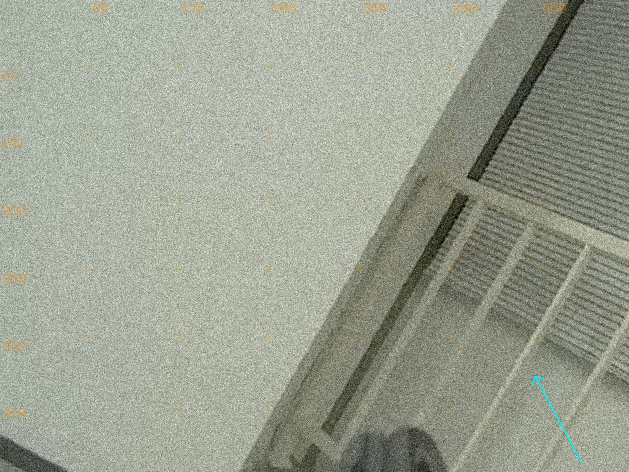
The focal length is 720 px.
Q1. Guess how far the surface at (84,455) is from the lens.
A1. Maybe 117.8 centimeters.

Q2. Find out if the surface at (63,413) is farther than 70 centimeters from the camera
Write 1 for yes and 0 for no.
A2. 1

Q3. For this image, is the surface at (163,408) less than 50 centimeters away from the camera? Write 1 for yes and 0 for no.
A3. 0

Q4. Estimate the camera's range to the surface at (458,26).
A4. Estimated at 111.1 centimeters.

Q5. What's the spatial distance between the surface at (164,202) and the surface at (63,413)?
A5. They're about 38.1 centimeters apart.

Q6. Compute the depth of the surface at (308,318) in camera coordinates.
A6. I'd say 114.8 centimeters.

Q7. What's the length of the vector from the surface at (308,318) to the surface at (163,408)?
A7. Somewhere around 27.7 centimeters.

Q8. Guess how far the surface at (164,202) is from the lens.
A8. It's roughly 115.2 centimeters from the lens.

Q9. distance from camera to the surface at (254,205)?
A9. The surface at (254,205) sits about 114.2 centimeters away.

